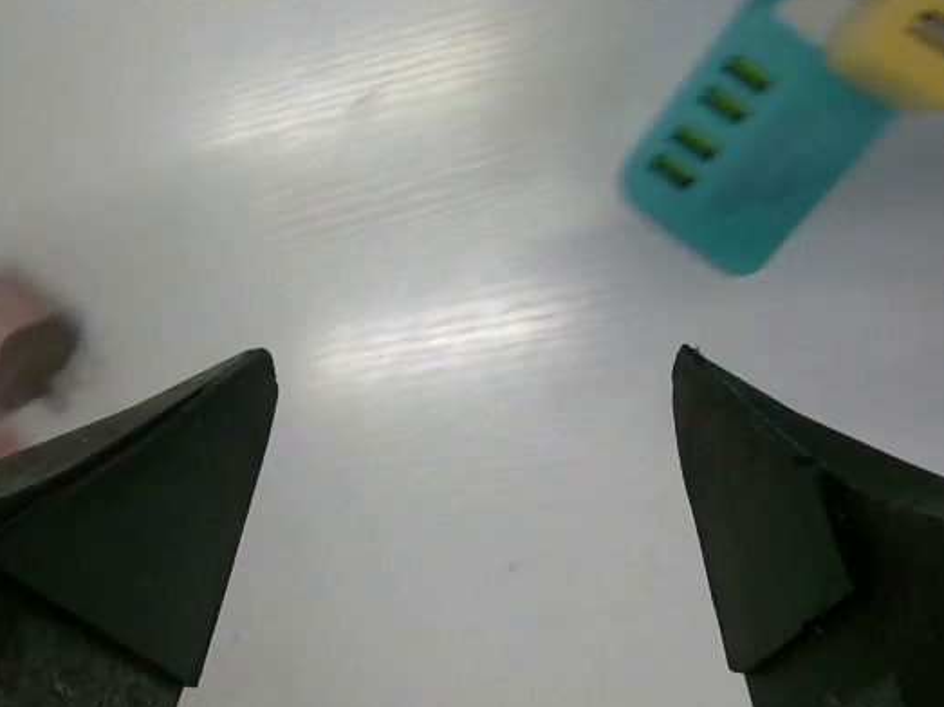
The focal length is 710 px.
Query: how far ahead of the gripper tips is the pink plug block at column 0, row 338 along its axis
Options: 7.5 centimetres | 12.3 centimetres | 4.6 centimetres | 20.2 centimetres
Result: 7.5 centimetres
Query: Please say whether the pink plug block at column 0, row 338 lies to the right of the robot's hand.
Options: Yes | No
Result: No
